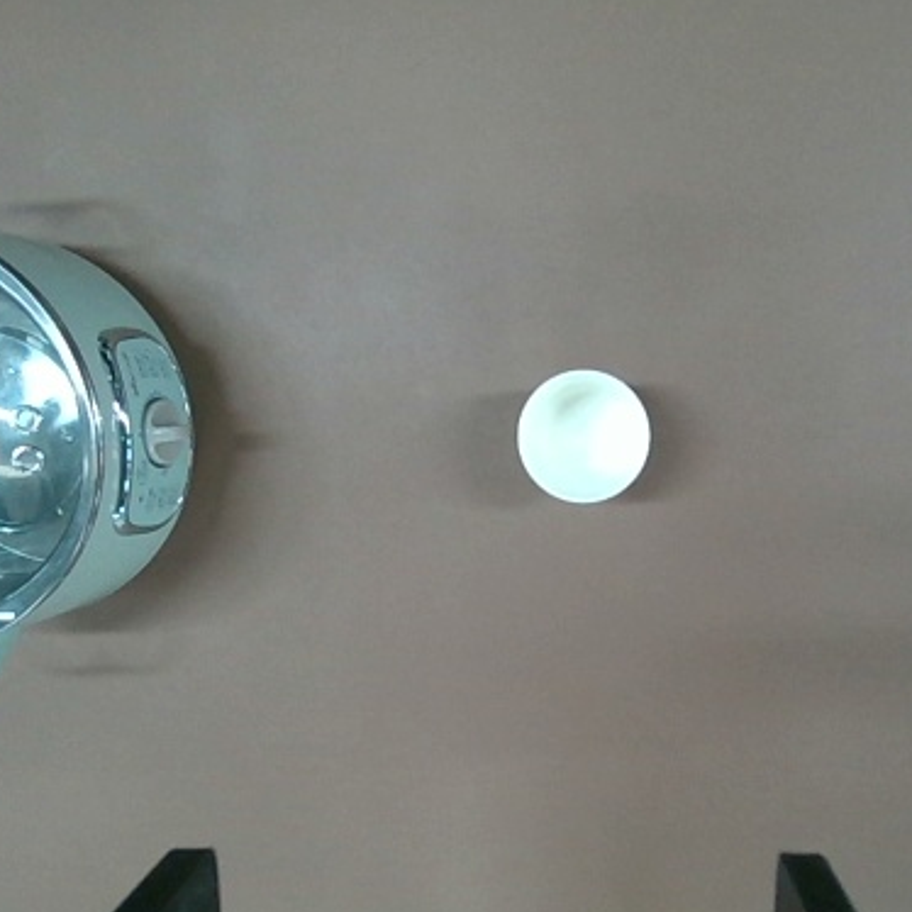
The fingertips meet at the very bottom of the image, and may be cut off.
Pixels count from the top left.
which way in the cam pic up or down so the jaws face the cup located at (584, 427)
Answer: To line up on the cup located at (584, 427), the camera view shows the gripper should go up.
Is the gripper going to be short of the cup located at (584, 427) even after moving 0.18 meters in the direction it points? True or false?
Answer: True
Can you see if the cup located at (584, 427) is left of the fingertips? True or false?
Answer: False
